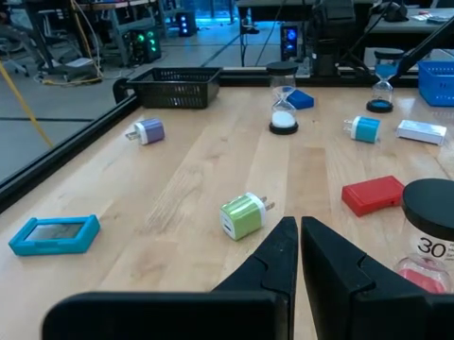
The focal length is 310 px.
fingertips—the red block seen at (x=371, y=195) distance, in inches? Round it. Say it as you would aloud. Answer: Nine inches
